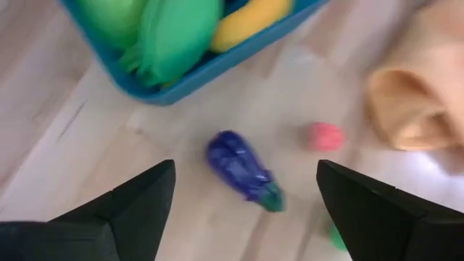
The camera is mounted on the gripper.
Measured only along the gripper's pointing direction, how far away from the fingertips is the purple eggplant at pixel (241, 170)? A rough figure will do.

About 2 in.

